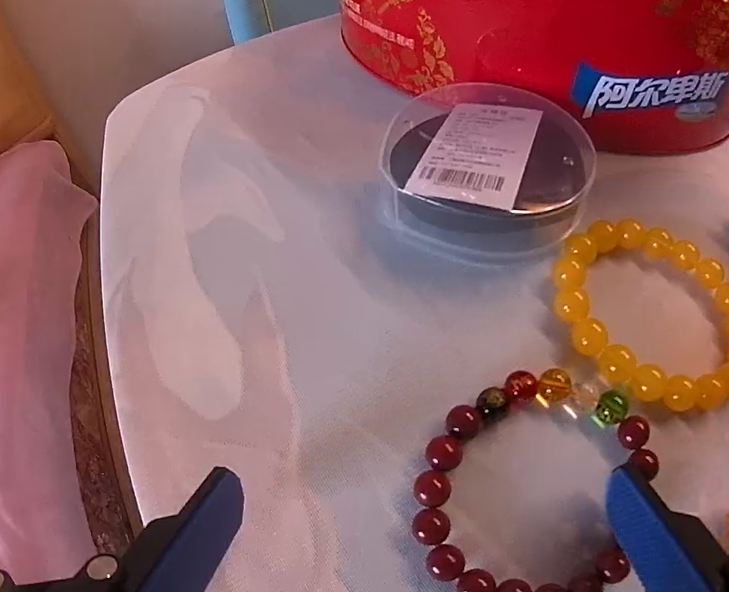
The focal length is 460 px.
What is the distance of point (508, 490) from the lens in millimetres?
110

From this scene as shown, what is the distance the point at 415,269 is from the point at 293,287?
41mm

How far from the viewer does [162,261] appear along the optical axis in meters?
0.17

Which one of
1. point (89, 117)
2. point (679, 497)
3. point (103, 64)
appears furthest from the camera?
point (89, 117)

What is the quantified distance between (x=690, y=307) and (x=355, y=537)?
0.14 metres

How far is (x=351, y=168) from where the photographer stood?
17.9 centimetres

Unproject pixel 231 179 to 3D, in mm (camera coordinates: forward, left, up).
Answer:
(186, 58, 51)

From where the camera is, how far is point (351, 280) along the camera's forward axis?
0.15 metres

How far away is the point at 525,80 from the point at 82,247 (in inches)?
32.39

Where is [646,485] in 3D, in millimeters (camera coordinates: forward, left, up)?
(82, -64, -43)

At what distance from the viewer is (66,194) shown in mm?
699

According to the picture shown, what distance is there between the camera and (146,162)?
20.4 centimetres

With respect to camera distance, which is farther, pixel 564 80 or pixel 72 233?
pixel 72 233

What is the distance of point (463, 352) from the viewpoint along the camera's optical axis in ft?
0.44

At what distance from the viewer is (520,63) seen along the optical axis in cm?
15.4

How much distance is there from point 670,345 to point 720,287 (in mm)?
33

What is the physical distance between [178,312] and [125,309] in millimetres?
26

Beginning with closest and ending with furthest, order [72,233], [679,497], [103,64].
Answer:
[679,497]
[72,233]
[103,64]

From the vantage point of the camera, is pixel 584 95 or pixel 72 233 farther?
pixel 72 233

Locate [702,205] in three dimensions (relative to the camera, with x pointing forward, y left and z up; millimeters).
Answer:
(155, -144, 45)

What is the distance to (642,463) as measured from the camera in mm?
103

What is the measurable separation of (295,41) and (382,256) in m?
0.18

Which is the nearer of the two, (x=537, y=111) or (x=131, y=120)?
(x=537, y=111)
